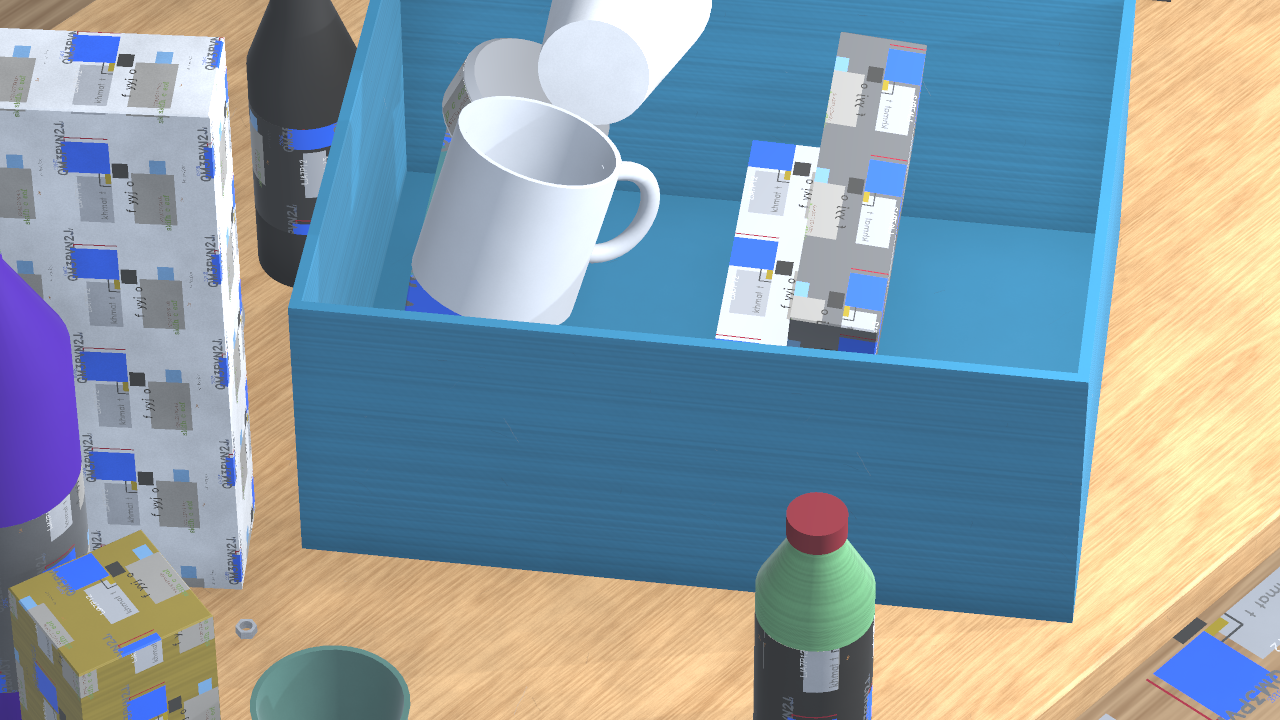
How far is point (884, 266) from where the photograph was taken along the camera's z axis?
3.02 meters

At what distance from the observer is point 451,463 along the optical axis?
3056 mm

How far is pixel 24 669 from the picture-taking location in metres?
2.94

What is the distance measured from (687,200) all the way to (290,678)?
46.9 centimetres

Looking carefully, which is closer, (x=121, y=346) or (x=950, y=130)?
(x=121, y=346)

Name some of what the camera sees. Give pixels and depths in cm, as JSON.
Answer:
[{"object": "bottle", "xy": [814, 620], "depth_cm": 291.3}, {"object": "cup", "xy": [614, 52], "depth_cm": 309.4}]

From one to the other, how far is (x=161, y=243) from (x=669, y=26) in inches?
13.33

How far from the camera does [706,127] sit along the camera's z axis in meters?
3.27

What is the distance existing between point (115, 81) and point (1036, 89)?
1.871ft

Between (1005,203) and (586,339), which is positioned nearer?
(586,339)

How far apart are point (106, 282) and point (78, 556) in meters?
0.14

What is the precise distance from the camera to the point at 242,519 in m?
3.08

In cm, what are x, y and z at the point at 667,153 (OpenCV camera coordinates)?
(1.5, -11.3, 328.7)

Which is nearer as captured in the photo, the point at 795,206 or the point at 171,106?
the point at 171,106

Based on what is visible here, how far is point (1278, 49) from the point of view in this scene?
3400 millimetres

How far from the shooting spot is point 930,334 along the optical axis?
322.5cm

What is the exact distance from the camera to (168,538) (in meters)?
3.07

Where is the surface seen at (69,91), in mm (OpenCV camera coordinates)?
(-274, -129, 2882)
